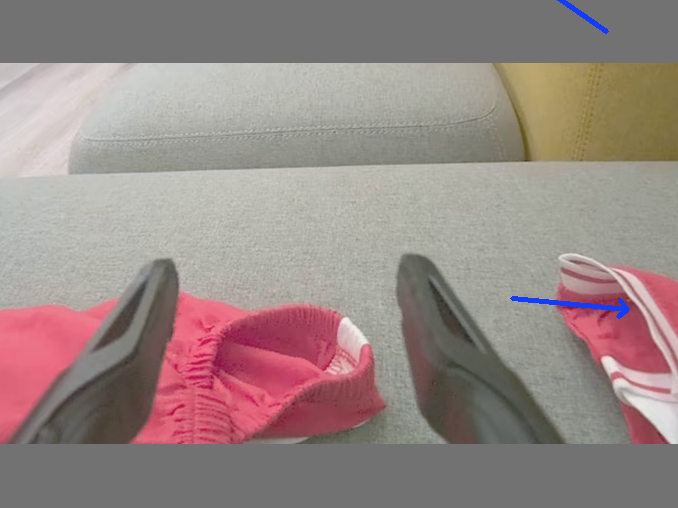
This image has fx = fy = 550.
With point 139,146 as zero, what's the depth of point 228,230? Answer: approximately -261 millimeters
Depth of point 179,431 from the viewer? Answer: approximately 177 millimeters
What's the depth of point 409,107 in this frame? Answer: approximately 618 millimeters
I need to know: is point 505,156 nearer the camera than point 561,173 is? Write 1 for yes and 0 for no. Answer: 0
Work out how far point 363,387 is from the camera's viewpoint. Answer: approximately 227 millimeters
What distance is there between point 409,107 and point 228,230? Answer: approximately 327 millimeters
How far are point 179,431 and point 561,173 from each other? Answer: approximately 358 millimeters
